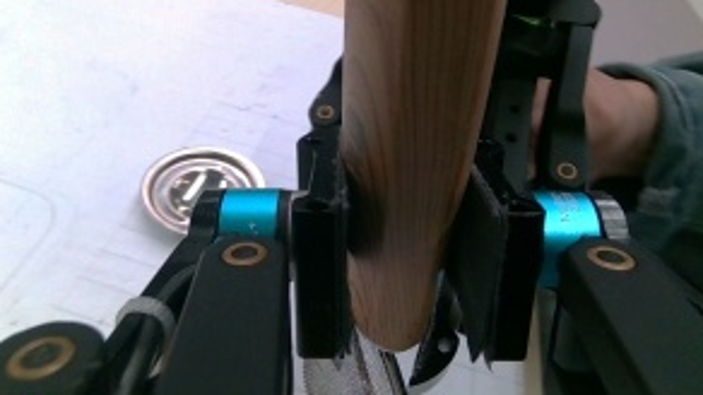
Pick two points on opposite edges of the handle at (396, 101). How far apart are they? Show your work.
Real size ≈ 2.1 cm
Edge pixels: (342, 98), (484, 106)
Size in the image = √((484 - 342)² + (106 - 98)²) = 142 px
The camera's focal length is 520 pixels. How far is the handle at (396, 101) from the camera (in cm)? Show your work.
Depth = focal length × real size / size in the image = 520 × 2.1 / 142 = 7.7 cm
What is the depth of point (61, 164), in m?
0.335
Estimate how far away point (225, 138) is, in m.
0.384
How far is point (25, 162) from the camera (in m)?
0.332
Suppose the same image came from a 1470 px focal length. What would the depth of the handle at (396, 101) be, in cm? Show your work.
Depth = focal length × real size / size in the image = 1470 × 2.1 / 142 = 21.7 cm
